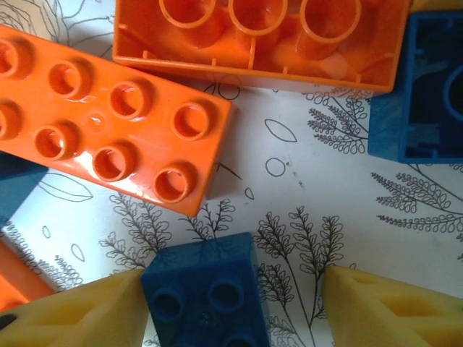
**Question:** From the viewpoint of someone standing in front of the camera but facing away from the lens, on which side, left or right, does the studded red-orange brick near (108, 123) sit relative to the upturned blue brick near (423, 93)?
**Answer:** left

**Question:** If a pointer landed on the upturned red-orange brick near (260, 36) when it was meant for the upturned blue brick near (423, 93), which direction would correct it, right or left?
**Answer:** right

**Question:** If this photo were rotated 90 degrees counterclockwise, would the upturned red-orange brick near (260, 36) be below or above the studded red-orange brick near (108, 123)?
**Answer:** above

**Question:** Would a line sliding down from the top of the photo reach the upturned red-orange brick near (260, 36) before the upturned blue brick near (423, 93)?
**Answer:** yes

